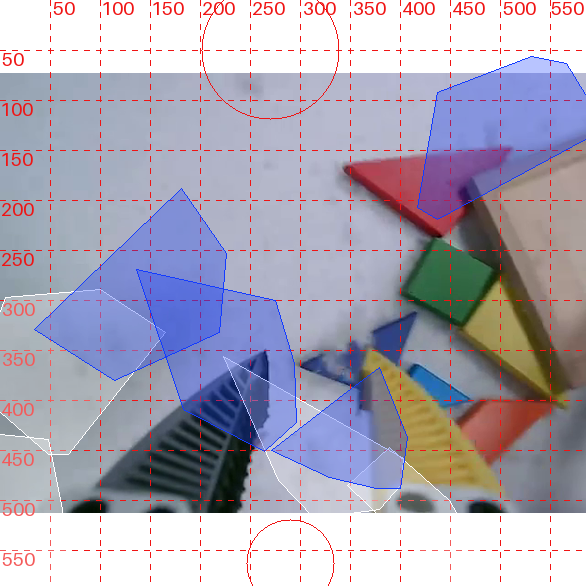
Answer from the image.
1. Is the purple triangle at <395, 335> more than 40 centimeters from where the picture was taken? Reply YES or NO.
NO
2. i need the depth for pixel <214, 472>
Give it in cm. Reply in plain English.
Estimated at 8.3 centimeters.
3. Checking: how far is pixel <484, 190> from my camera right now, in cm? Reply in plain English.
The depth is 21.3 centimeters.
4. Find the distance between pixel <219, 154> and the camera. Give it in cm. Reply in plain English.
About 23.3 centimeters.
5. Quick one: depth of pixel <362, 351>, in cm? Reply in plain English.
About 21.8 centimeters from the camera.
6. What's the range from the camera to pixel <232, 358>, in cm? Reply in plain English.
It's about 21.6 centimeters away.
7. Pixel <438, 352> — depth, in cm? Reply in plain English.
Roughly 21.9 centimeters.
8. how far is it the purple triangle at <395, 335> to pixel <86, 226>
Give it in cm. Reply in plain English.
Around 17.5 centimeters, point to point.
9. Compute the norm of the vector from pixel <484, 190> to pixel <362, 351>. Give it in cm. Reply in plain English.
It's about 10.4 centimeters.
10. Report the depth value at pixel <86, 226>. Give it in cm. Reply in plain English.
About 22.4 centimeters.
